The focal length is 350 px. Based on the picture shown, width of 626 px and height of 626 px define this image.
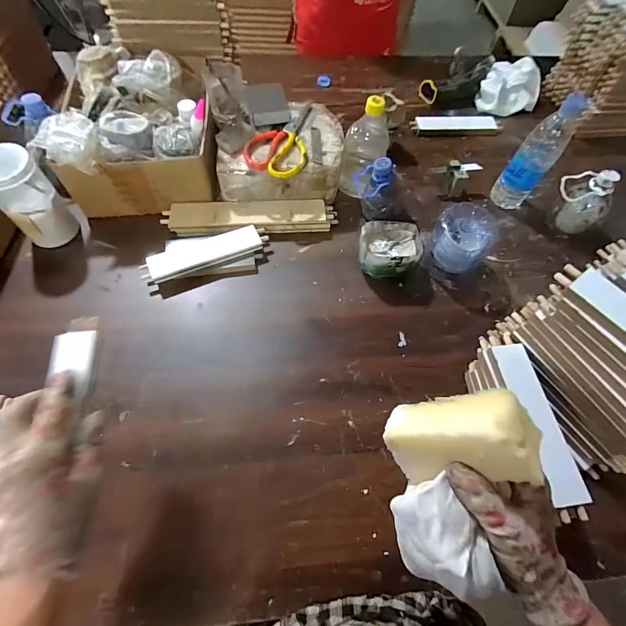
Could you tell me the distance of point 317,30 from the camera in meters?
1.039

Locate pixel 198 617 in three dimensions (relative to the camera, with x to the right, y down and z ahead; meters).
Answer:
(-0.130, 0.344, 0.395)

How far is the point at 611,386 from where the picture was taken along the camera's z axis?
0.402 metres

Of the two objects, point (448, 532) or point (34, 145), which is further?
point (34, 145)

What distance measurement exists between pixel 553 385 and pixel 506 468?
0.296 meters

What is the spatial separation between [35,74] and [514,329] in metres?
1.112

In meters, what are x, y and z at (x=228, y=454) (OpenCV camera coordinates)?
(-0.116, 0.195, 0.479)

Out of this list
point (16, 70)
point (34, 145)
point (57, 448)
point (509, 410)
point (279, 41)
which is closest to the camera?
point (509, 410)

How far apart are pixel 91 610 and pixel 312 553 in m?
0.253

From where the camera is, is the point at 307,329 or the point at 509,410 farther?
the point at 307,329

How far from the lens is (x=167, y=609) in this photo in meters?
0.396

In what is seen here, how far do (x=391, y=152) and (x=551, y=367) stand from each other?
23.42 inches

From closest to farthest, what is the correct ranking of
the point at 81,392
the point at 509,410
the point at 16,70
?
the point at 509,410 < the point at 81,392 < the point at 16,70

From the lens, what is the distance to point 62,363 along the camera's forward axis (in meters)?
0.336

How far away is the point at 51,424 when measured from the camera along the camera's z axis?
29.1cm

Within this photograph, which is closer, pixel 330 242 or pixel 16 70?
pixel 330 242

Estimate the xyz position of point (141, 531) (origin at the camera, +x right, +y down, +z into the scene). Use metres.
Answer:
(-0.211, 0.268, 0.429)

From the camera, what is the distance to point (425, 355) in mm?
564

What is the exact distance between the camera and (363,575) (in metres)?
0.418

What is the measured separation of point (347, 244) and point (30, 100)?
1.964 ft

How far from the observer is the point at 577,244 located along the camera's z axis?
2.311 ft

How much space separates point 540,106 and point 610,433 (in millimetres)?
838

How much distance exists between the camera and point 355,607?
0.361 metres
